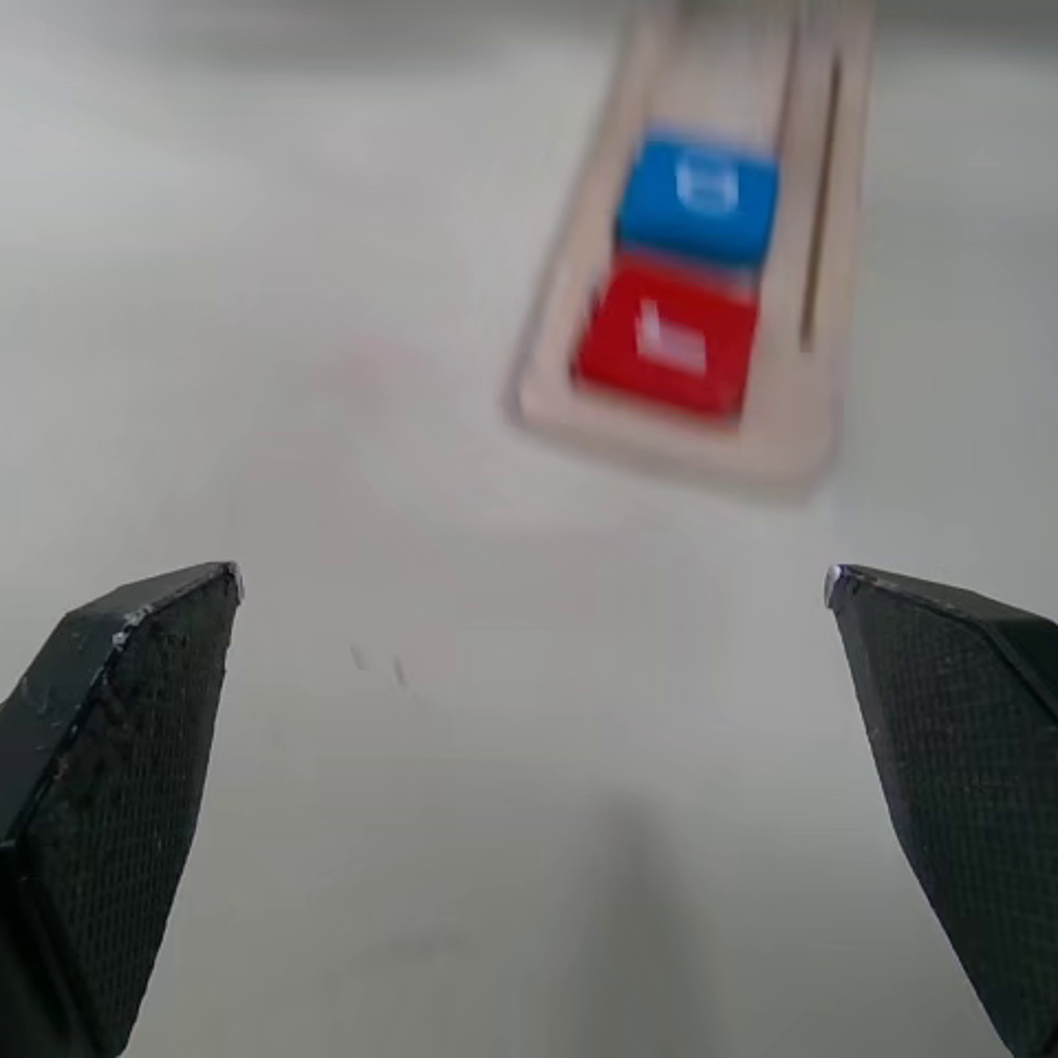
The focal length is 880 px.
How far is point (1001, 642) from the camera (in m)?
0.072
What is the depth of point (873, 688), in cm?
9.2
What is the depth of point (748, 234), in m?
0.188
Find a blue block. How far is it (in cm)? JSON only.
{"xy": [699, 199], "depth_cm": 19.3}
